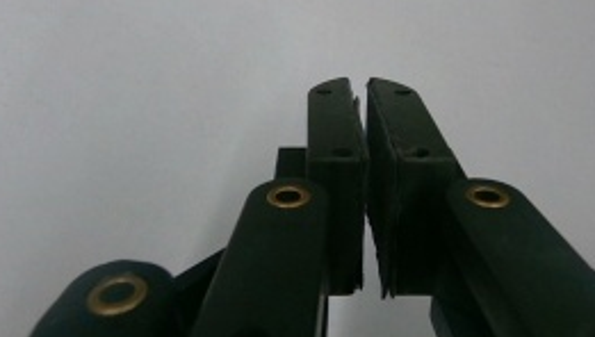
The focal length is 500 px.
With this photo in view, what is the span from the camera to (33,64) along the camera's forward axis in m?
0.142

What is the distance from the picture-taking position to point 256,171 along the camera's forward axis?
134 millimetres

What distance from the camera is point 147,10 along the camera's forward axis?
152 mm

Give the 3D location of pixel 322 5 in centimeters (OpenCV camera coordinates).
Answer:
(0.8, -5.3, 15.8)

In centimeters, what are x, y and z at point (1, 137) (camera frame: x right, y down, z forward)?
(-7.7, -0.8, 13.3)

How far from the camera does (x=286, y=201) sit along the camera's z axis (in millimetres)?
78

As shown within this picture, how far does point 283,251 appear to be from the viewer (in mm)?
65

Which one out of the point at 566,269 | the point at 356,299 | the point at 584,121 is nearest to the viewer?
the point at 566,269

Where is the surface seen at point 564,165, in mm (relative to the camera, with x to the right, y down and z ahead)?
(79, -1, 142)

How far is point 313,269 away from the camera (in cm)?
6.2

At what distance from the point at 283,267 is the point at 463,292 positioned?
0.029 meters

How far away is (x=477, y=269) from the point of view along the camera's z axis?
64 millimetres

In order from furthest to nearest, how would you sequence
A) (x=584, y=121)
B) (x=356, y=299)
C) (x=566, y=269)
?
1. (x=584, y=121)
2. (x=356, y=299)
3. (x=566, y=269)

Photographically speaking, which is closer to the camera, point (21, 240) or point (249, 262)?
point (249, 262)

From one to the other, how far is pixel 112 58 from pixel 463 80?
0.105m

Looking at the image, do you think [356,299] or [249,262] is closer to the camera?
[249,262]

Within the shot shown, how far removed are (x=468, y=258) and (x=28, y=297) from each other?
0.332 ft

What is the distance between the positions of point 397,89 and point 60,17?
0.350 feet

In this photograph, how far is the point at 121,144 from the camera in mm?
135

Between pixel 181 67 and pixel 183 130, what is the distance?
0.021m

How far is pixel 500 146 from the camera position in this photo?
0.143 m

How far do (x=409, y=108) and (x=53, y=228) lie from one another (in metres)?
0.091

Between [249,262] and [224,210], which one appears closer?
[249,262]
